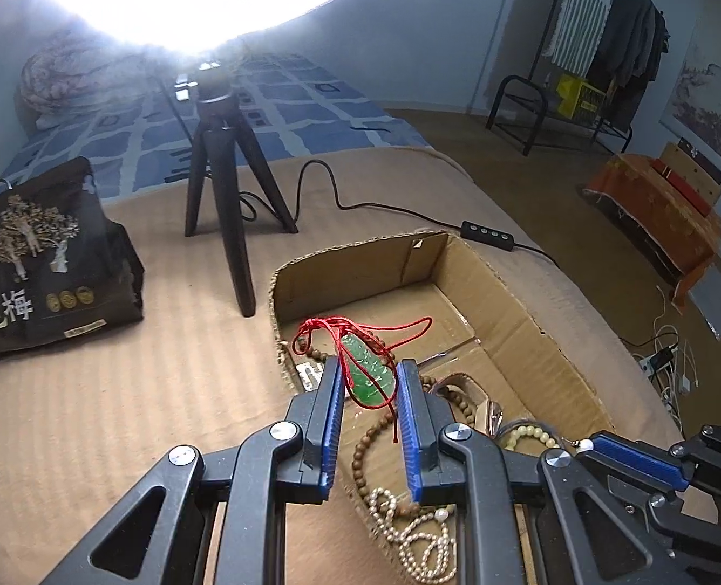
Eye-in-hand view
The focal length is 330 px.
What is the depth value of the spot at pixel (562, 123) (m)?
Approximately 1.945 m
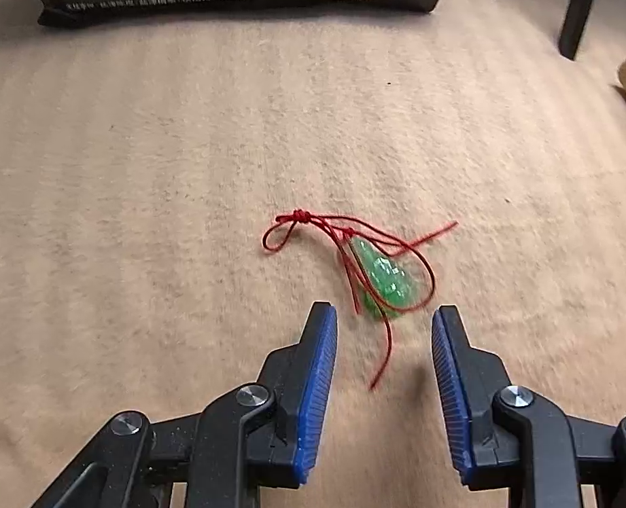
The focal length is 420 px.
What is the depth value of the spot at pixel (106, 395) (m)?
Approximately 0.119 m
